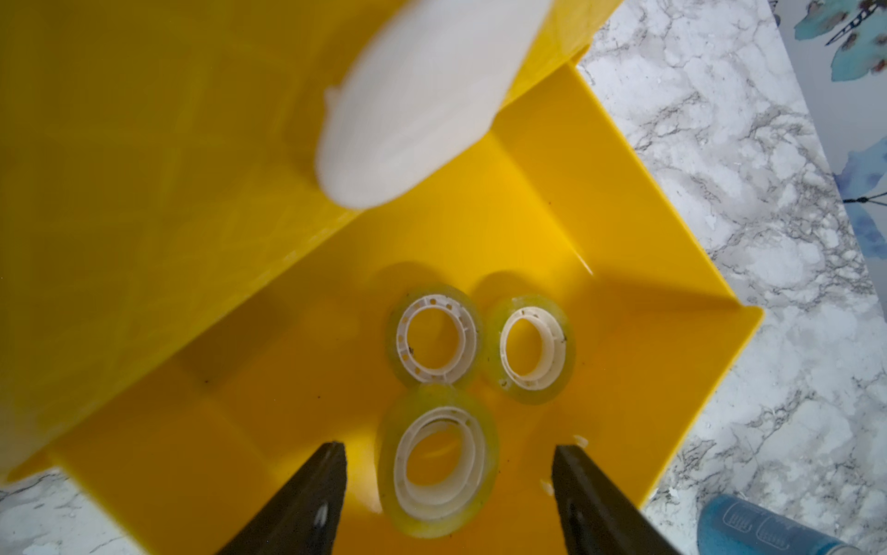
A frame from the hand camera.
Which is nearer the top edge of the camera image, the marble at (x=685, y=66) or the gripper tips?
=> The marble at (x=685, y=66).
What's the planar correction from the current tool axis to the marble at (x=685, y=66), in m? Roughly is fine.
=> Right by 0.25 m, then up by 0.13 m.
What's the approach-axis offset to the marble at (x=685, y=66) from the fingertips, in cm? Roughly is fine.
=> 33 cm.
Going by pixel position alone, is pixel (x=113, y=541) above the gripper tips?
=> No.
